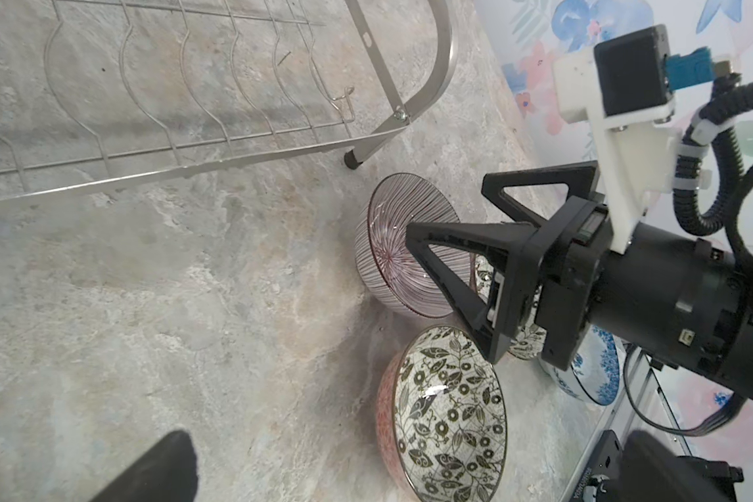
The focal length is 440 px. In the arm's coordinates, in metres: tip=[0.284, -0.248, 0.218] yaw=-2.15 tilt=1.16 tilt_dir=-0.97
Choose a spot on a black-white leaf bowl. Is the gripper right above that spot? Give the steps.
Black-white leaf bowl: at (447, 420)
Going straight down, the gripper lands at: (140, 476)
Gap right in the picture ≈ 0.214 m
Gap up in the picture ≈ 0.037 m
Picture right, in the arm's axes = (cos(yaw), sin(yaw)) = (cos(-2.15), sin(-2.15)) = (-0.547, -0.837)
Picture up, in the arm's axes = (-sin(yaw), cos(yaw)) = (0.837, -0.547)
Move = gap right · picture right + gap up · picture up = 0.214 · (-0.547, -0.837) + 0.037 · (0.837, -0.547) = (-0.086, -0.199) m
New position = tip + move = (0.284, -0.248) + (-0.086, -0.199) = (0.198, -0.447) m
Length of the move = √((-0.086)² + (-0.199)²) = 0.217 m
Lined up (within 0.02 m)? 0.217 ≥ 0.02, so no
